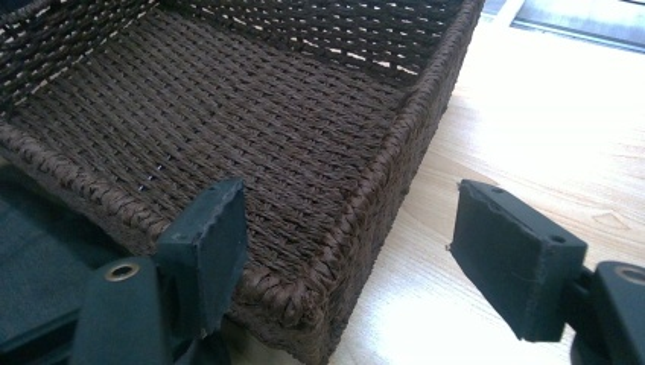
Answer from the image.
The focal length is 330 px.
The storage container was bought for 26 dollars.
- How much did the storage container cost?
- 26 dollars
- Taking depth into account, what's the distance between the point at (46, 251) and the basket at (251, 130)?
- approx. 165 mm
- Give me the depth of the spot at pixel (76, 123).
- approx. 301 mm
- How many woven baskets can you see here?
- There is one woven basket.
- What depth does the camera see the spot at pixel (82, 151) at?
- approx. 281 mm
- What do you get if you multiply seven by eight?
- Seven times eight is 56.
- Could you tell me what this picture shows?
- A dark brown woven basket sits on a pale wood-look surface, with two dark gripper fingers in the foreground and something dark at the left.
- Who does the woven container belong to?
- I can't tell from the photo who owns it.
